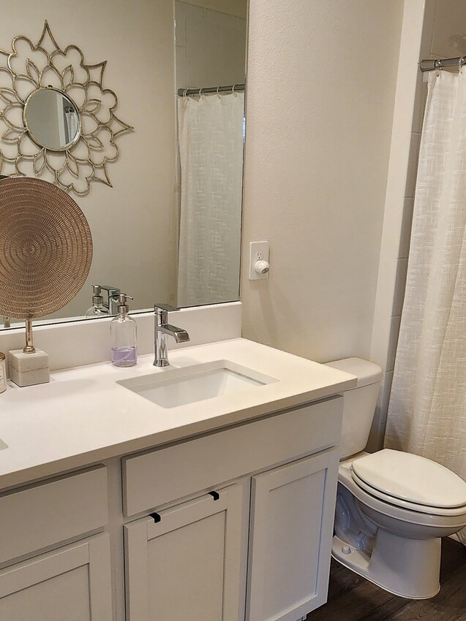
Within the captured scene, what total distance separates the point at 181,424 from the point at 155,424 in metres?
0.06

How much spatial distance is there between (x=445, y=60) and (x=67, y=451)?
194 centimetres

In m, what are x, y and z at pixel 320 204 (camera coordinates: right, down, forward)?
(0.31, -0.36, 2.22)

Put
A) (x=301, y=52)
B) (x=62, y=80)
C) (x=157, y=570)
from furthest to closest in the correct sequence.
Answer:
(x=301, y=52) > (x=62, y=80) > (x=157, y=570)

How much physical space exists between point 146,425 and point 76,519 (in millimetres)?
233

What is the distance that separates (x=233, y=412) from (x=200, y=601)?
1.66ft

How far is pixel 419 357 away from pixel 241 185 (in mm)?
982

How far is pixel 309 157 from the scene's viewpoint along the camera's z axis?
215cm

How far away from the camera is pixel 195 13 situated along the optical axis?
1822 millimetres

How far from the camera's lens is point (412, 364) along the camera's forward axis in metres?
2.40

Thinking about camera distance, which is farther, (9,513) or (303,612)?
(303,612)

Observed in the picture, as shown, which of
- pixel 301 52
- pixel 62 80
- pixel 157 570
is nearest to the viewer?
pixel 157 570

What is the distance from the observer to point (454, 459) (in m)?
2.28

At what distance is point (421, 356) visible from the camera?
2.35 metres

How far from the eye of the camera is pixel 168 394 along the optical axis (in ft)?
5.72

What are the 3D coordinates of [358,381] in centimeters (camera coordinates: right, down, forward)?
(44, 26, 213)

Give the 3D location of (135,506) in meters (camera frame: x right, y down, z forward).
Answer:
(-0.21, 0.43, 1.30)

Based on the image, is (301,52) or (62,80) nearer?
(62,80)

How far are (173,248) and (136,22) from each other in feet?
1.98

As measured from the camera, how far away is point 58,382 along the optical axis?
1567mm

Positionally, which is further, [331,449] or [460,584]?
[460,584]

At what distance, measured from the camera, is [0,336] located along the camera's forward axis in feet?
5.16

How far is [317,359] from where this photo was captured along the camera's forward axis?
2357 millimetres
